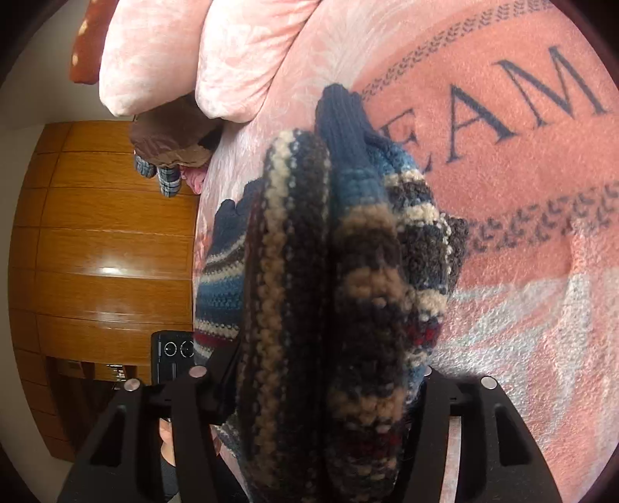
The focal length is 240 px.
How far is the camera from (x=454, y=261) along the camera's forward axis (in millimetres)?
77

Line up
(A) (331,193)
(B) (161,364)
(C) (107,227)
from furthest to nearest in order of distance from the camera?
(C) (107,227) → (B) (161,364) → (A) (331,193)

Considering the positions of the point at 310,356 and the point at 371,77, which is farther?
the point at 371,77

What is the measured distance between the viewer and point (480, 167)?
0.07 meters

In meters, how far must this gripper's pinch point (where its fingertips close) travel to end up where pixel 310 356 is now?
0.06

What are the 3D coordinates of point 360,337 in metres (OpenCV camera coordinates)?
(0.014, 0.020, 0.061)

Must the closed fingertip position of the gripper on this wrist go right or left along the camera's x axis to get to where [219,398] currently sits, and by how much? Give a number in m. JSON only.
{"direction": "left", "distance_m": 0.031}

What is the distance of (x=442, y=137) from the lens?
0.265 feet

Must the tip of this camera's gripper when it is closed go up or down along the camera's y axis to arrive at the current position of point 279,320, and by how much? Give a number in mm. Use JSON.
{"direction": "up", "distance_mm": 20}

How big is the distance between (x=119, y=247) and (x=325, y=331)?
222.3 cm

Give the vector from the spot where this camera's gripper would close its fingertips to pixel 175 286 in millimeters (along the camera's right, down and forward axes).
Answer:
(-1171, 167, 1700)

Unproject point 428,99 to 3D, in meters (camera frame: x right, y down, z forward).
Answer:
(0.058, -0.080, 0.084)

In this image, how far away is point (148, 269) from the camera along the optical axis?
1.71m

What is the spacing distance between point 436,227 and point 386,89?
0.10 meters

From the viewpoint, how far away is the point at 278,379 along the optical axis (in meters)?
0.06

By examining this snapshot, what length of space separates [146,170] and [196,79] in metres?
0.75

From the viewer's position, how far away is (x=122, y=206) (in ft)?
5.20

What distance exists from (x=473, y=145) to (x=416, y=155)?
3.0 cm

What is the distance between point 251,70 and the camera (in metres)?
0.25

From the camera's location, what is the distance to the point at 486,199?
67 mm

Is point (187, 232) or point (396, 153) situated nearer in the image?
point (396, 153)

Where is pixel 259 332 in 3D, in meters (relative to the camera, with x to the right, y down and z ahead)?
(-0.015, 0.021, 0.067)

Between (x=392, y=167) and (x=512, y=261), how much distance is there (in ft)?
0.18

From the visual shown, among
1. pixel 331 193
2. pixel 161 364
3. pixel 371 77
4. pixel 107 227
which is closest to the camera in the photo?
pixel 331 193

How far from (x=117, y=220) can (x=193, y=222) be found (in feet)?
2.45

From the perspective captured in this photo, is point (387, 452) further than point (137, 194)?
No

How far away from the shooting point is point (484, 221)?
6.8 centimetres
